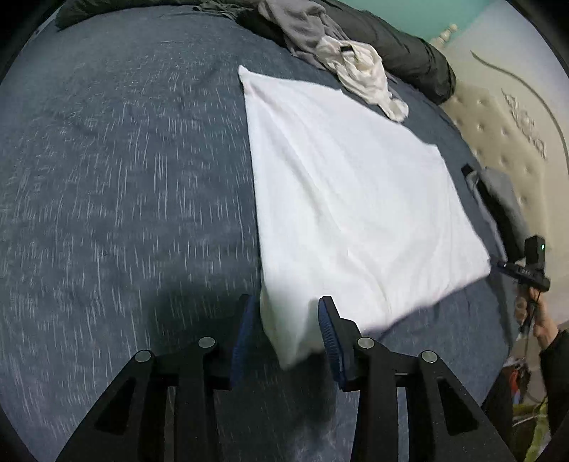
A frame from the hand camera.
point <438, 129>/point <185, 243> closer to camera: Point <185, 243>
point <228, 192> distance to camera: 0.162 meters
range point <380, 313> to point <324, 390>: 0.084 meters
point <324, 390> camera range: 0.137 meters
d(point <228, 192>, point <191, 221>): 0.037 meters
